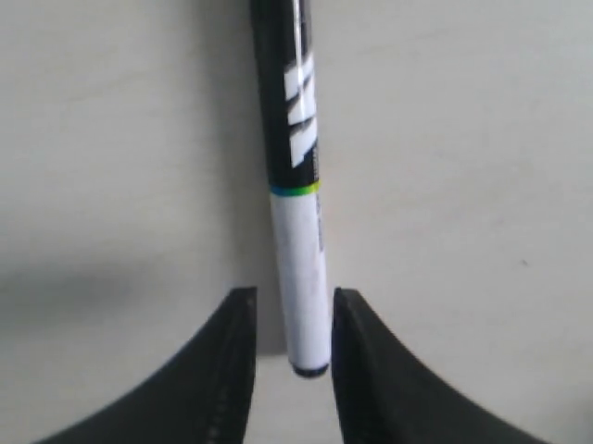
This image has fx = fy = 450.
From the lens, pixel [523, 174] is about 15 cm away.
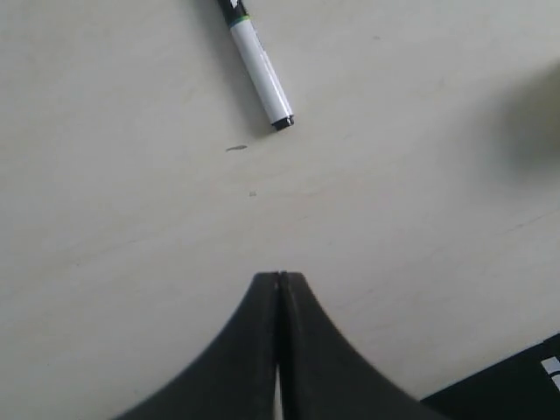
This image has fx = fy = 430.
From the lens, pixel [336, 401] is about 6 cm away.
